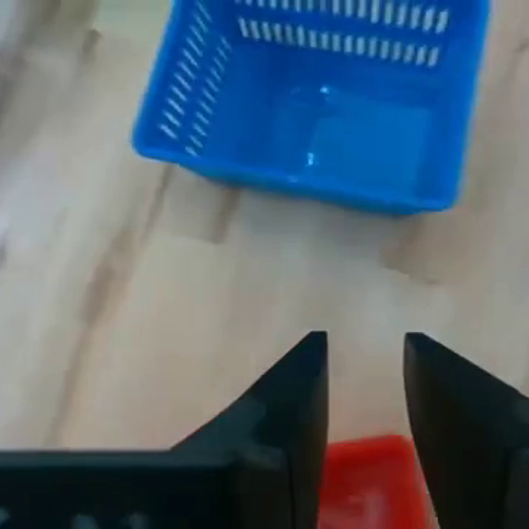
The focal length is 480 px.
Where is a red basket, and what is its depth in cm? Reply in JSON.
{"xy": [371, 491], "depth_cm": 22.7}
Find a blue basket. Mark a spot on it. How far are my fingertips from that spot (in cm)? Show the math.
Where the fingertips would meet: pixel (368, 352), depth: about 11.0 cm
Blue basket: pixel (309, 100), depth: about 27.9 cm
Ahead = object depth - fingertip depth = 27.9 - 11.0 = 16.9 cm
Right of the fingertips: about -1.9 cm
Down from the fingertips: about -11.8 cm
Straight-line distance = sqrt(ahead^2 + right^2 + down^2) = sqrt(16.9^2 + (-1.9)^2 + (-11.8)^2) = 20.7 cm
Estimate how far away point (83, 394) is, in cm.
26.4
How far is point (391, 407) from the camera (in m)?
0.25
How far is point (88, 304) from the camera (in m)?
0.27
